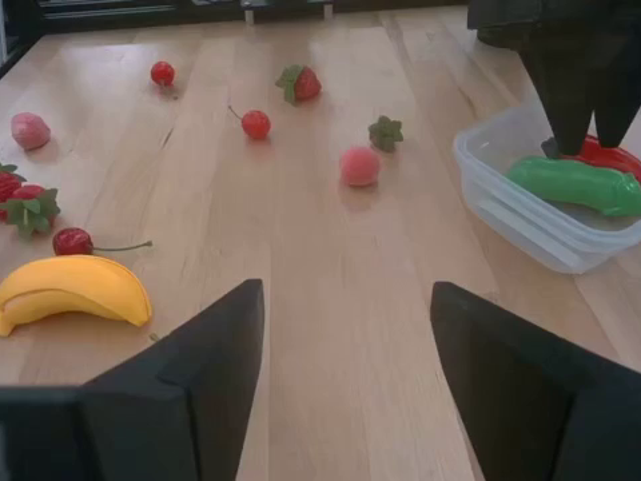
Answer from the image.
1. To get to the red pepper in this view, which way must the banana slide, left or right?
Right
2. Picture-wise, does getting the red pepper to the banana require moving it down or up?
Down
